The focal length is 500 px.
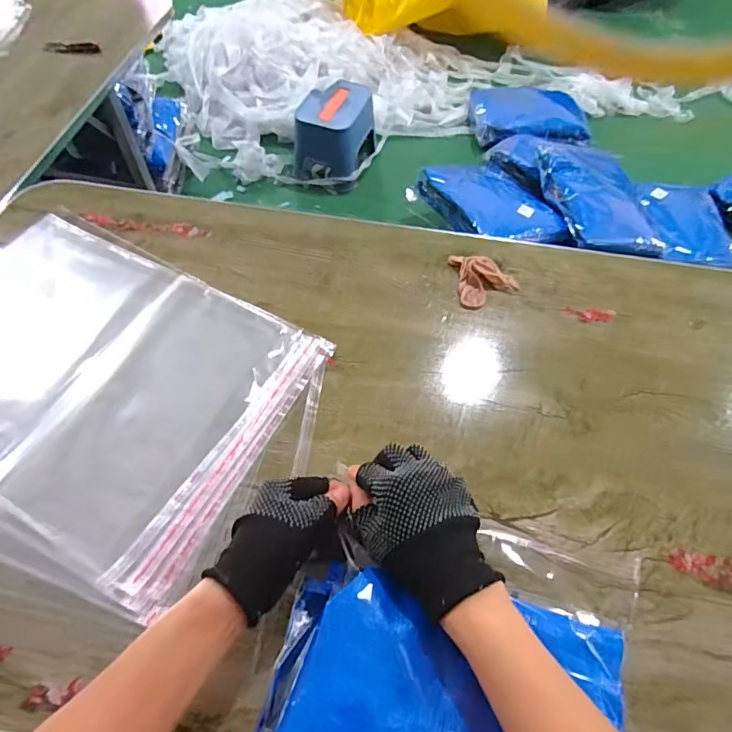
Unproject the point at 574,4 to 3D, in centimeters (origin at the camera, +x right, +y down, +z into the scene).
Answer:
(75.3, -130.4, 179.9)

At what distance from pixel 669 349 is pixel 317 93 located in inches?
46.37

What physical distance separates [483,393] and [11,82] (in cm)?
94.4

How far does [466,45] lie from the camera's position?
188.6cm

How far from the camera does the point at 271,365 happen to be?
1.775ft

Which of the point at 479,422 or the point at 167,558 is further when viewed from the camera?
the point at 479,422

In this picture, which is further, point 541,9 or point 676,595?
point 541,9

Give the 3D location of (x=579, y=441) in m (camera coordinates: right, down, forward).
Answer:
(0.218, 0.077, 0.507)

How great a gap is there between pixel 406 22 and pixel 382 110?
0.403 meters

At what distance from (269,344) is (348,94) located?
1056 mm

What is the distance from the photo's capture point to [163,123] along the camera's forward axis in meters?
1.273

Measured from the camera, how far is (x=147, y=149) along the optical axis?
1.174 meters

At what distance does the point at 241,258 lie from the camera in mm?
635

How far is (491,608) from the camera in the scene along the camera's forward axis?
0.330 meters

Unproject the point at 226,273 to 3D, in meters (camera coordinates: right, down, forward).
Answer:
(-0.173, -0.115, 0.621)

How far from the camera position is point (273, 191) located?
138.9cm

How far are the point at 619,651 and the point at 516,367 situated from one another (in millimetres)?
280

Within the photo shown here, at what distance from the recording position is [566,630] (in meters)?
0.362

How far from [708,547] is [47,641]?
57.8 cm

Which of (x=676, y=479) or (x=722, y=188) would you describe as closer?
(x=676, y=479)

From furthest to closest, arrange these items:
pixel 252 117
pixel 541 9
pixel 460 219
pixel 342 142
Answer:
pixel 541 9 > pixel 252 117 > pixel 342 142 > pixel 460 219

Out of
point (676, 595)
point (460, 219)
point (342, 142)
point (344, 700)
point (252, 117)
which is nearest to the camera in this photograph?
point (344, 700)

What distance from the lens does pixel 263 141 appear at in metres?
1.480
